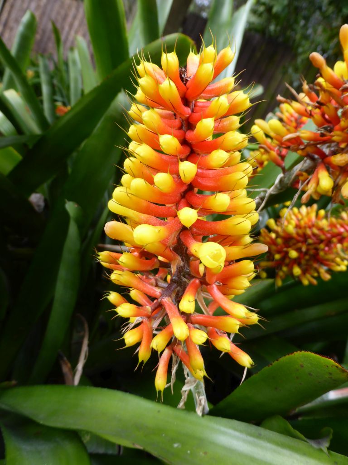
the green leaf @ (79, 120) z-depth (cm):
23
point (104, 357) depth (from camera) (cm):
25
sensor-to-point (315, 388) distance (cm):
16
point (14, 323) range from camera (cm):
24
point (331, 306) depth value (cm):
23
